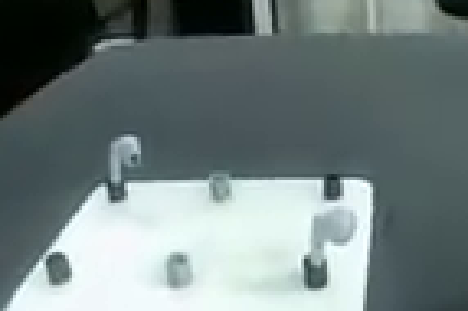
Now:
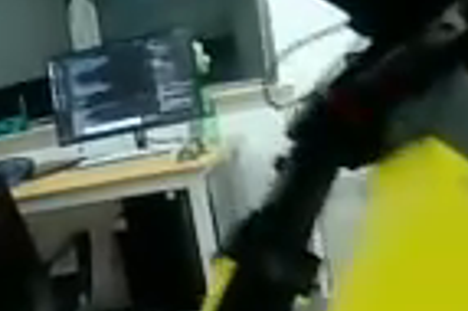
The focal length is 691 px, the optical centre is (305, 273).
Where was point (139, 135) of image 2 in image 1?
out of view
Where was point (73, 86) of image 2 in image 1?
out of view
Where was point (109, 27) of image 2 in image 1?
out of view
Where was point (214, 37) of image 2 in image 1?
out of view
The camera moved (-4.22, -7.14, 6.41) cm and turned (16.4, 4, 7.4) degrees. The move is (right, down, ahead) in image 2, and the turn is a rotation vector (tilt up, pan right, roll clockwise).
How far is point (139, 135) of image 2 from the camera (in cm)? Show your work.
Same point in image 1: out of view, so can't triangulate
Depth: about 244.0 cm
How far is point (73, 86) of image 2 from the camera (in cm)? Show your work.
Same point in image 1: out of view, so can't triangulate
Depth: about 237.3 cm
